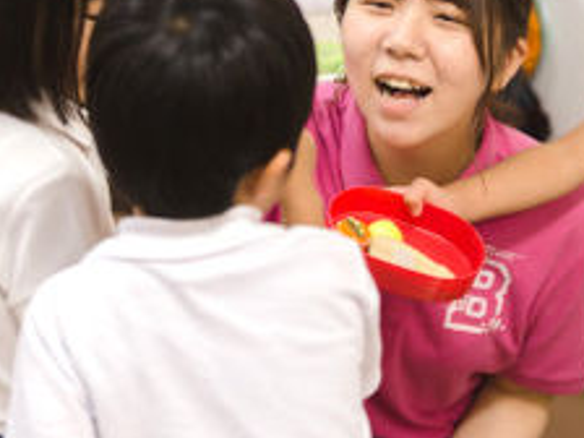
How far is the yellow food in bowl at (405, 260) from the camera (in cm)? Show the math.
Endpoints: (367, 244), (454, 274)
Real size ≈ 9.0 cm
Size in pixels = sqrt((454 - 367)^2 + (274 - 244)^2) = 92 px
Focal length ≈ 1520 px
Distance = focal length * real size / size in pixels = 1520 * 9.0 / 92 = 148.7 cm
